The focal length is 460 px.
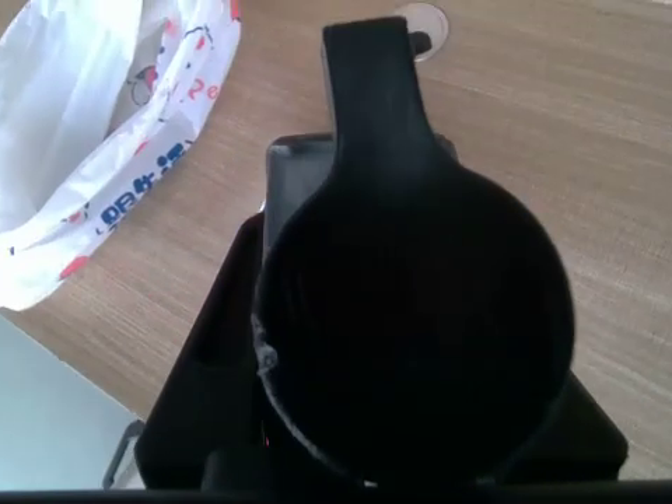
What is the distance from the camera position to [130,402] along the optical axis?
1.173 feet

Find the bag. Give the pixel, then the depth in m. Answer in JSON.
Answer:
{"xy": [67, 154], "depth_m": 0.413}

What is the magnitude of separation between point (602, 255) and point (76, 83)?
1.546ft

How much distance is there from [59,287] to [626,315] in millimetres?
450

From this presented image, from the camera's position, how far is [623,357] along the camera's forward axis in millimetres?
313

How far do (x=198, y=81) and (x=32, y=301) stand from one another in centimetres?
23.3

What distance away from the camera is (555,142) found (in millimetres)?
359

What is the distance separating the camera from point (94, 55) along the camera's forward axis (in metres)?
0.413

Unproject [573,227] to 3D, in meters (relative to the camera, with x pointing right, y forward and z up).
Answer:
(0.170, 0.340, 0.018)

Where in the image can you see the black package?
(416, 322)

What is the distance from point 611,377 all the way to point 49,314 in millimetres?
443

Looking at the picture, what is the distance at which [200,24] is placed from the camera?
321 millimetres

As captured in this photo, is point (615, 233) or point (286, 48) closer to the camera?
point (615, 233)

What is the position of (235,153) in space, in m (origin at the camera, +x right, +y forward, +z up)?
(-0.090, 0.400, 0.088)

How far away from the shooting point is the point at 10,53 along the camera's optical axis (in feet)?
1.345

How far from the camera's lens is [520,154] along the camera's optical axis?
0.360 metres

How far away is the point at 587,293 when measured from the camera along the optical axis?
32.7cm

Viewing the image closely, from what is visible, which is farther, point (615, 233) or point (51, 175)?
point (51, 175)
